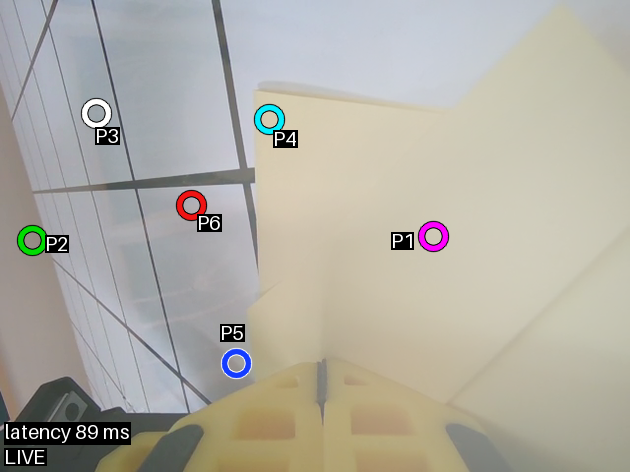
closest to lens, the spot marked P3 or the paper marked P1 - the paper marked P1
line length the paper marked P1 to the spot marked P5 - 4.0 in
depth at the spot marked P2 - 23.3 in
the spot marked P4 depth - 3.5 in
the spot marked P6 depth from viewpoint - 5.3 in
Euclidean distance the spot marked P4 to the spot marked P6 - 2.3 in
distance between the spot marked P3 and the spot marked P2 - 20.1 in
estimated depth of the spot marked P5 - 5.5 in
